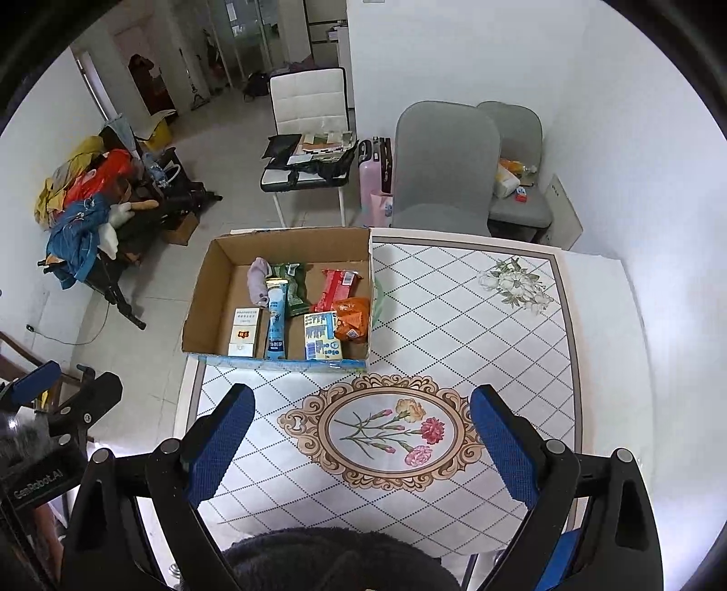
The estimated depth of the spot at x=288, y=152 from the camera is one hundred twenty-one centimetres.
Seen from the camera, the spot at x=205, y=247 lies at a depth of one hundred fifty-five centimetres.
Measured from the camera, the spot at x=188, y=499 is five centimetres away.
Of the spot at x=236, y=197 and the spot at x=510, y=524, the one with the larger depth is the spot at x=236, y=197.
